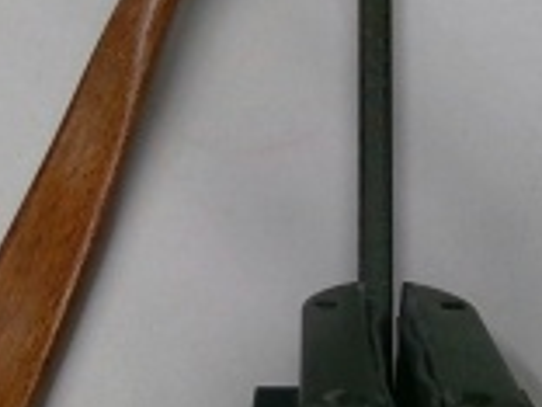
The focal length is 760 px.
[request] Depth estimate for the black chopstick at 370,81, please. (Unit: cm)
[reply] 13.1 cm
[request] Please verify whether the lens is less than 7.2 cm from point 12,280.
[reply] No
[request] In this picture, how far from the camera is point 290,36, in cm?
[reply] 13.8 cm
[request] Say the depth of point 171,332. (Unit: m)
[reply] 0.115 m
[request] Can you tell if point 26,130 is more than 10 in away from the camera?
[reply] No
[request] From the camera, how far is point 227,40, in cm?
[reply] 13.8 cm
